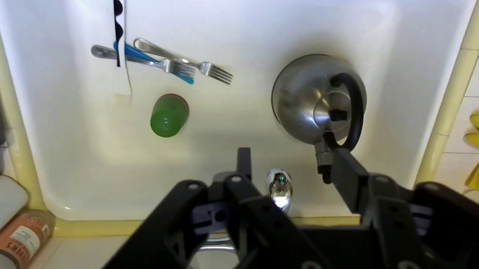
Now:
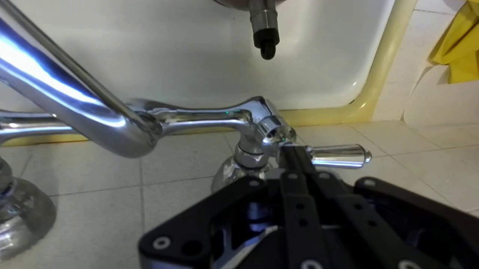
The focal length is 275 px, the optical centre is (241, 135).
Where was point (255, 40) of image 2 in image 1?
[318, 171]
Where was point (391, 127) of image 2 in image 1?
hidden
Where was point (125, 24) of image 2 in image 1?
[232, 148]
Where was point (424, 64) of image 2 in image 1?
[462, 187]
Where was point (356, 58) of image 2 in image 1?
[401, 179]
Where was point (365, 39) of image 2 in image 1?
[406, 166]
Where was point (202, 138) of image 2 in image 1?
hidden
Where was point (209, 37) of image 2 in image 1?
[286, 154]
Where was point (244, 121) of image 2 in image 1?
hidden
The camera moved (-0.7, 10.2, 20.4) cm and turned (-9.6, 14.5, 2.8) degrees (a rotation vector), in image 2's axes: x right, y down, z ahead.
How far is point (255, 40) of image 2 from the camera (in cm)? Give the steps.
Match in image 1: (318, 171)
Lens distortion: small
Without the rotation = (318, 171) rotated by (9.6, -14.5, -2.8) degrees = (247, 122)
Disparity in y = 122 - 40 = 82 px
Pixels from centre = 122 - 135 = -13 px
Depth = (focal length * move down - pixels from centre * move ahead) / disparity = (275 * 10.2 - (-13) * 20.4) / 82 = (2805 - (-265.2)) / 82 = 3070.2 / 82 = 37.4 cm
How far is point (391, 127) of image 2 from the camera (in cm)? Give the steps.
Match in image 1: hidden, so can't triangulate
Depth by eye: about 46.5 cm
